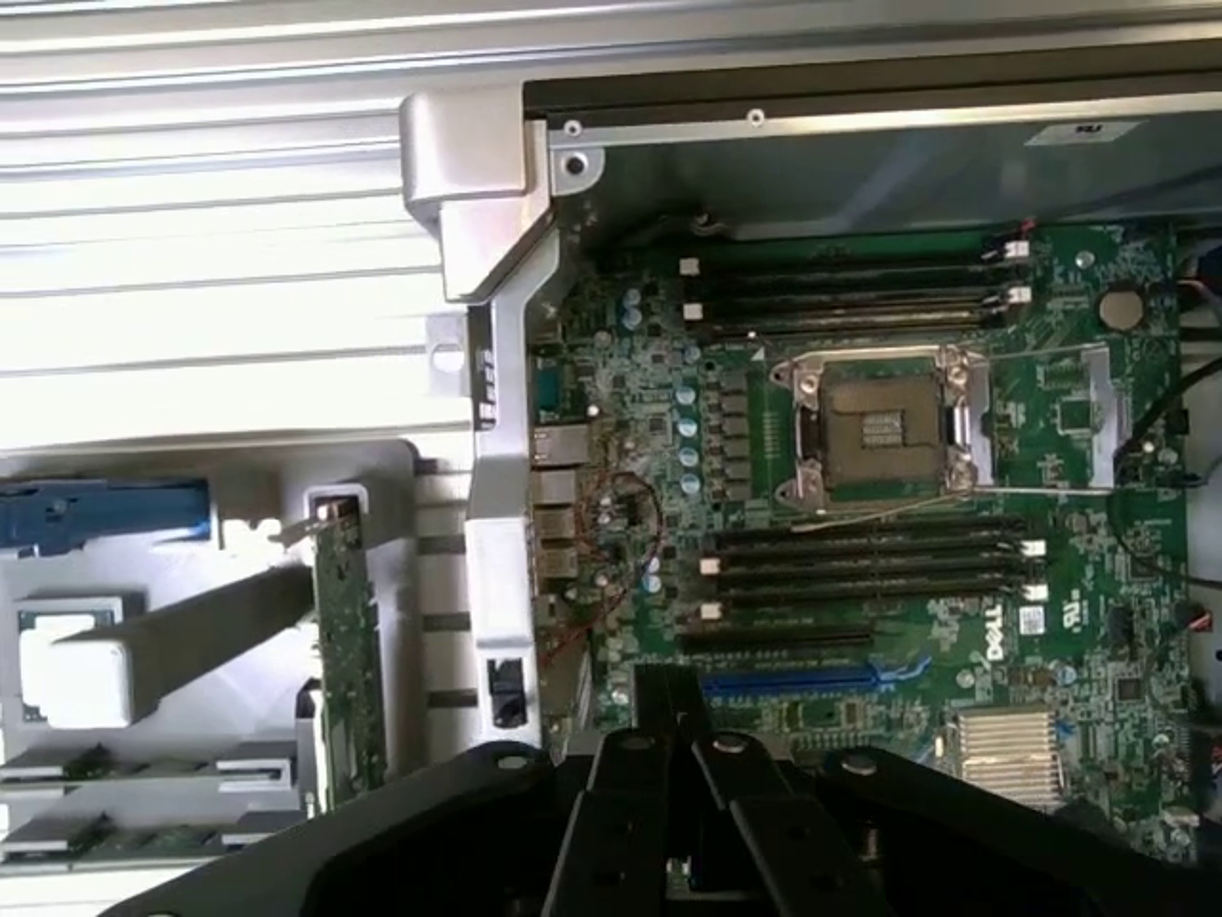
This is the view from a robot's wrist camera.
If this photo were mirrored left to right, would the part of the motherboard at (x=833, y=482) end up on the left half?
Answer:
yes
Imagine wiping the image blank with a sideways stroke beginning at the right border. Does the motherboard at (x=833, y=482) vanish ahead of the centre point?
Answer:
yes
